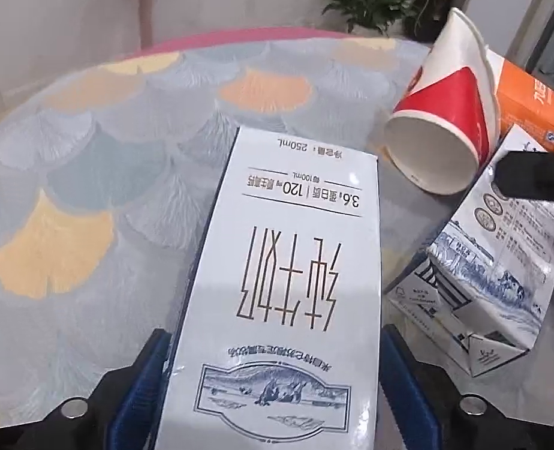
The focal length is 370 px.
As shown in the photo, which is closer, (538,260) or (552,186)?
(552,186)

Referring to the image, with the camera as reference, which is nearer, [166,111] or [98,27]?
[166,111]

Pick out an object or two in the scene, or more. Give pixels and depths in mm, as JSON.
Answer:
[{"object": "white milk carton", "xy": [290, 264], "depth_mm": 101}, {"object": "patterned round table", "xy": [38, 204], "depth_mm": 138}]

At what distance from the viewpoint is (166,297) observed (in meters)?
0.127

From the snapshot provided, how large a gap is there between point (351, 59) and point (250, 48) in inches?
2.88

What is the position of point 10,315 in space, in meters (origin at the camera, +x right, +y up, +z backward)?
(-0.101, -0.033, -0.110)

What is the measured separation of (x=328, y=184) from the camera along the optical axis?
4.58 inches

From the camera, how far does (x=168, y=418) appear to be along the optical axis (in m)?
0.076

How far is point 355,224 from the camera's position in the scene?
11.0 centimetres

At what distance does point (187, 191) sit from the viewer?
15.6cm

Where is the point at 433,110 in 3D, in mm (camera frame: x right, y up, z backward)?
(66, 50, -143)

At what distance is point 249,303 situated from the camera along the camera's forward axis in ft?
0.308

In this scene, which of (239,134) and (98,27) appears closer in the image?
(239,134)

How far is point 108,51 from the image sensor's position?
1.350 meters

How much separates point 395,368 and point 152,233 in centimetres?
10.2

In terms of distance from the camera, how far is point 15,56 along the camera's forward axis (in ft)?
3.599

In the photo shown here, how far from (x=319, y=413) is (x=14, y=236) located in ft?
0.448

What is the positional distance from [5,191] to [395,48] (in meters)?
0.297
